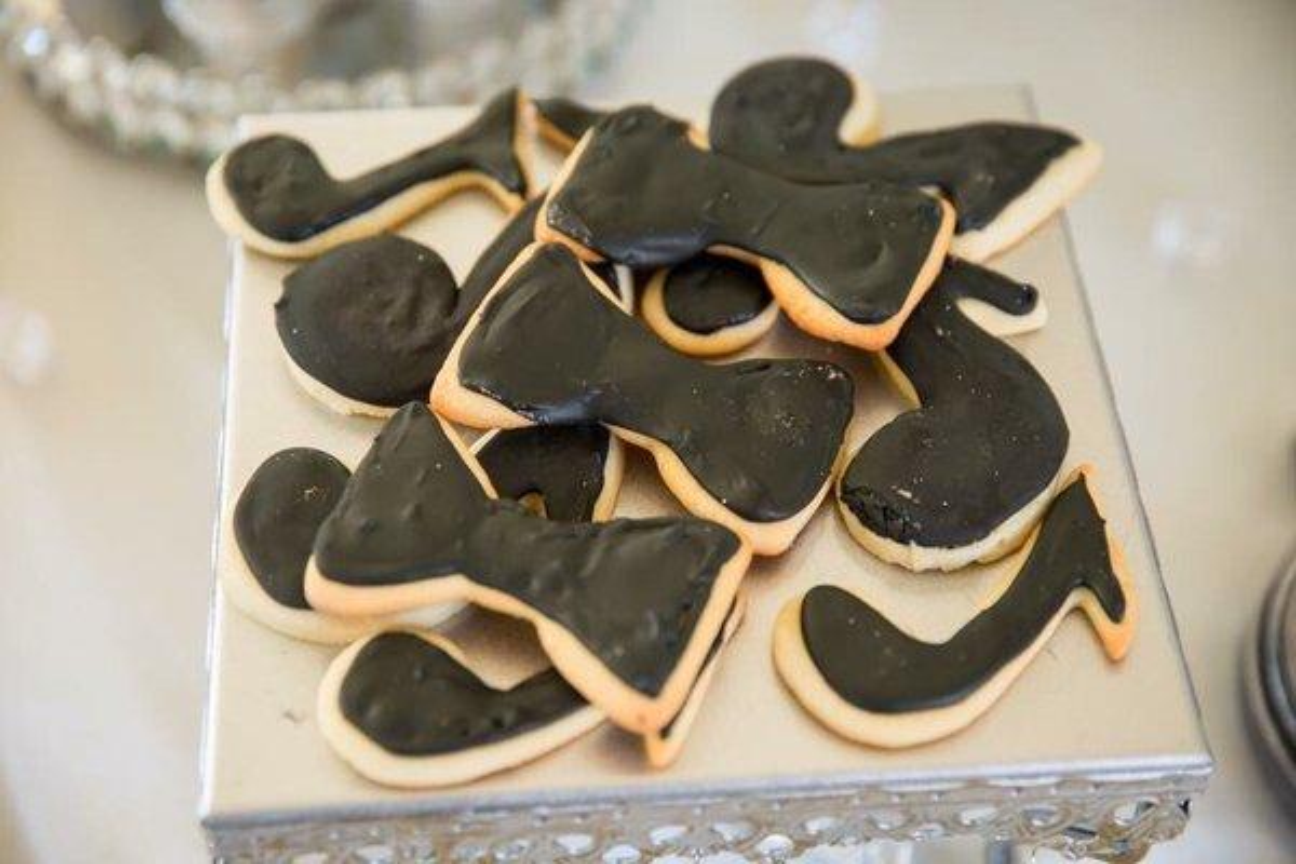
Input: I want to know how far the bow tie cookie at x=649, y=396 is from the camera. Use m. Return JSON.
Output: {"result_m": 0.603}
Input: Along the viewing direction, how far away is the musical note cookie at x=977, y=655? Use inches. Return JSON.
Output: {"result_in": 22.9}
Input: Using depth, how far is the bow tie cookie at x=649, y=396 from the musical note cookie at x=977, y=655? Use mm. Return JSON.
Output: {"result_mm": 89}
